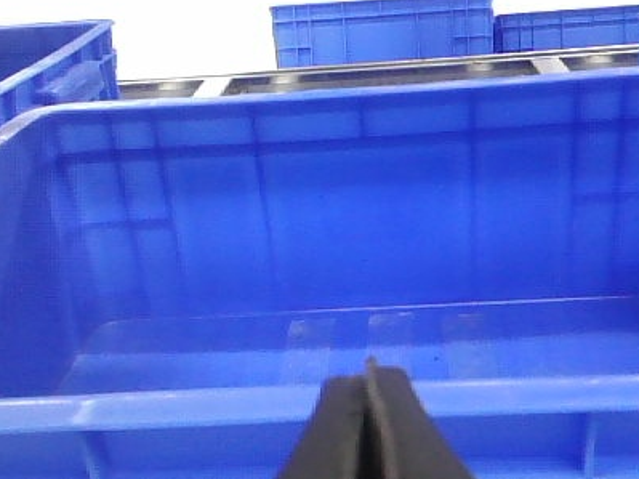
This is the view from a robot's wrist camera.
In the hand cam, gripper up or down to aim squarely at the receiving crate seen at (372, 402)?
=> up
